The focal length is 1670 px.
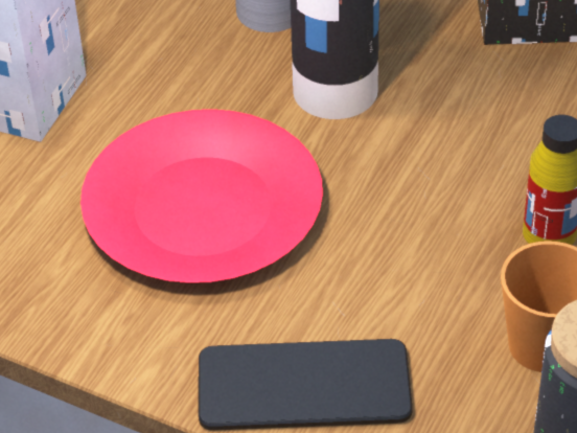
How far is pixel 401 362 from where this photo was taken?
127.6 cm

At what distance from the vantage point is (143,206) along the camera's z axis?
55.27 inches

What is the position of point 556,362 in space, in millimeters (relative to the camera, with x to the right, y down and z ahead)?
(181, 99, 1135)

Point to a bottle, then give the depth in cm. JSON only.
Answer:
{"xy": [555, 183], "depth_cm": 130.5}

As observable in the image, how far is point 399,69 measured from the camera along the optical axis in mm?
1521

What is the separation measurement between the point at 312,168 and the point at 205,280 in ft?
0.495

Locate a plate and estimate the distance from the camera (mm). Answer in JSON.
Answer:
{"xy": [201, 196], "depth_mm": 1411}

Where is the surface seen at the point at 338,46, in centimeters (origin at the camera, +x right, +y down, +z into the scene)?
(4.2, -14.4, 141.7)

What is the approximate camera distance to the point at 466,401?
1.260m

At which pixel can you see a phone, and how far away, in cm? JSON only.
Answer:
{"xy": [304, 384], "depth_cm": 126.4}

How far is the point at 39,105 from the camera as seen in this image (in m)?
1.445

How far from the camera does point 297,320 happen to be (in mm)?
1319

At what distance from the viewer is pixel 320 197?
138.3cm

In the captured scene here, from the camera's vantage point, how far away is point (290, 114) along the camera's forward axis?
1.483 m
